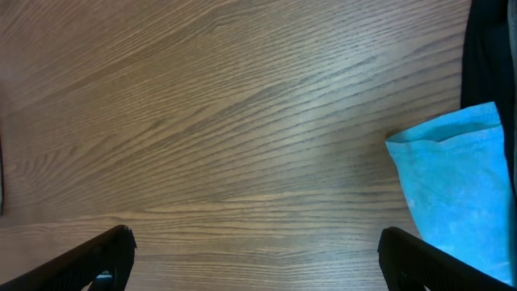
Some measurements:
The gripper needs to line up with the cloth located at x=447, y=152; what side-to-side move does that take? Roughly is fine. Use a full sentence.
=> To line the gripper up with the cloth located at x=447, y=152, it needs to move 17 cm right.
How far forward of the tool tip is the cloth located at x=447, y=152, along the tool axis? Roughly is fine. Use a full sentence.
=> The forward distance from the fingertips along the tool axis to the cloth located at x=447, y=152 is 13 cm.
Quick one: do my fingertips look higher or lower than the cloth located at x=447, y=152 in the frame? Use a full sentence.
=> In the frame, the fingertips appear lower than the cloth located at x=447, y=152.
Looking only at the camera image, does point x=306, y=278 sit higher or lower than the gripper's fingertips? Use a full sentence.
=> Point x=306, y=278 is lower in the camera image.
